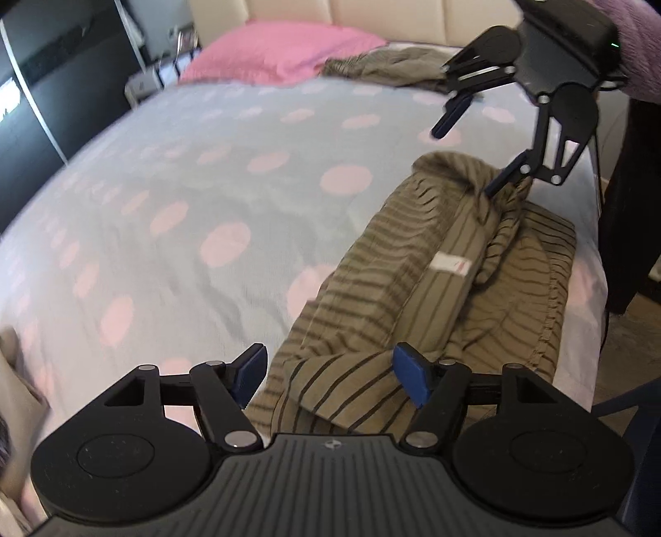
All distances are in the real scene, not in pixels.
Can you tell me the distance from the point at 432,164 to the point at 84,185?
2.988 feet

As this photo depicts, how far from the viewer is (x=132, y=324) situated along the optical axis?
0.313 m

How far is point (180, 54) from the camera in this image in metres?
1.308

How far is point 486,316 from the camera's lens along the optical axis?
0.729 ft

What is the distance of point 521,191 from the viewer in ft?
0.895

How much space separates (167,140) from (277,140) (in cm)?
37.4

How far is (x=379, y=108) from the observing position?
546mm

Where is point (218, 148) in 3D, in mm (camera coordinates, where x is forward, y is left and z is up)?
(556, 234, 254)

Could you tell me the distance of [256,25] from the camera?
3.061 ft

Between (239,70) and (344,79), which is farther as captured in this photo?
(239,70)

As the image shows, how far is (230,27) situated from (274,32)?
58.7 centimetres

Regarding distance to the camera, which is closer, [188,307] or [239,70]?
[188,307]

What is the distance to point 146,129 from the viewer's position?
80.6cm

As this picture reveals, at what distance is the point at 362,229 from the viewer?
34.9cm

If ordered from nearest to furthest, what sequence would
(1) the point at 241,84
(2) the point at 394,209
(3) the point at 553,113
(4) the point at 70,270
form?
(3) the point at 553,113, (2) the point at 394,209, (4) the point at 70,270, (1) the point at 241,84

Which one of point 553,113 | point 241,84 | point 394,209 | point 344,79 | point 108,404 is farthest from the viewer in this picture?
point 241,84

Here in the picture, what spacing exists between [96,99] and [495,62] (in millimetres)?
2316

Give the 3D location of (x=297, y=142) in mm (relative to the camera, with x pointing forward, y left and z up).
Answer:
(506, 66, 231)

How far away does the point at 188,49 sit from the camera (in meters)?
1.336

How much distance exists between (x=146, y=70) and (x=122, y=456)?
2.045m

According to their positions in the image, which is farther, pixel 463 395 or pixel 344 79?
pixel 344 79

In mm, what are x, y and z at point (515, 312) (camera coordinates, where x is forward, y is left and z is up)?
(220, -147, -32)

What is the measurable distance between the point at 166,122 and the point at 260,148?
0.542 metres
